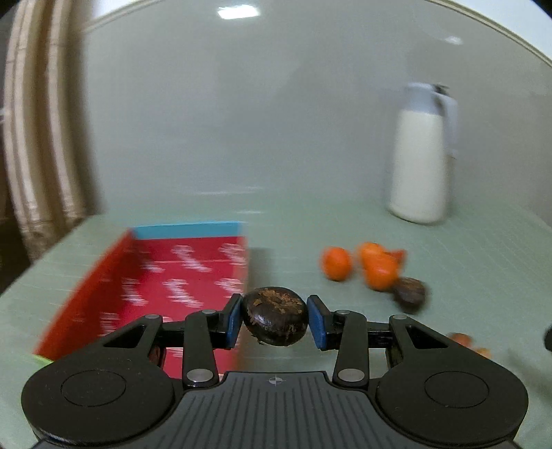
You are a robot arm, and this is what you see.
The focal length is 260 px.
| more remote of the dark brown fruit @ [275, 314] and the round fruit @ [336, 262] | round fruit |
